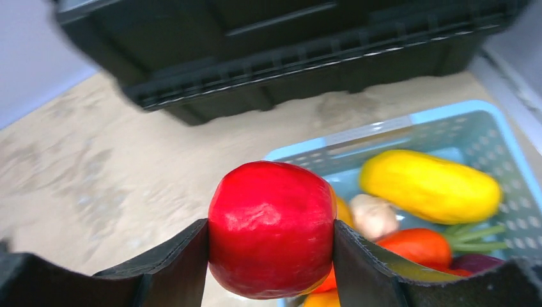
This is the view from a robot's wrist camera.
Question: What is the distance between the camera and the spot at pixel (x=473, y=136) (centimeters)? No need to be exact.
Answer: 26

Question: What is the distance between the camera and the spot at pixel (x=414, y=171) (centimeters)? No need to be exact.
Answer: 25

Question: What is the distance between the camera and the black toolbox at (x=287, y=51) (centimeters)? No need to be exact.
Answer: 26

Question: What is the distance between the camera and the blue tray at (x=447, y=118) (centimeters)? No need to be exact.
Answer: 24

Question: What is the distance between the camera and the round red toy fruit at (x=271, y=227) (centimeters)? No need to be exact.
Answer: 12

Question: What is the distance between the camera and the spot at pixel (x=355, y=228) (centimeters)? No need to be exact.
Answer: 28

